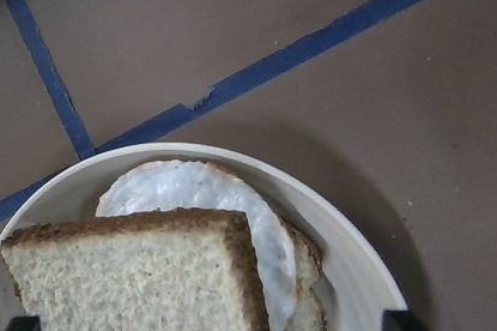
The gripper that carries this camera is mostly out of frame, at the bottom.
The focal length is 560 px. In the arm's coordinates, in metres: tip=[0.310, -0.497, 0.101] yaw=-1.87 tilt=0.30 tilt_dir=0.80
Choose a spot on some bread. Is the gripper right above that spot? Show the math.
Bread: at (149, 304)
Going straight down, the gripper lands at: (232, 285)
Offset right in the image ≈ -0.034 m
Offset up in the image ≈ -0.012 m
Image right, in the arm's axes = (cos(yaw), sin(yaw)) = (cos(-1.87), sin(-1.87)) = (-0.295, -0.956)
Image up, in the arm's axes = (-sin(yaw), cos(yaw)) = (0.956, -0.295)
Move = offset right × image right + offset up × image up = -0.034 × (-0.295, -0.956) + (-0.012) × (0.956, -0.295) = (-0.001, 0.036) m
Target = tip + move = (0.310, -0.497) + (-0.001, 0.036) = (0.309, -0.461) m
Distance to move = √((-0.001)² + 0.036²) = 0.036 m
Lined up (within 0.02 m)? 0.036 ≥ 0.02, so no
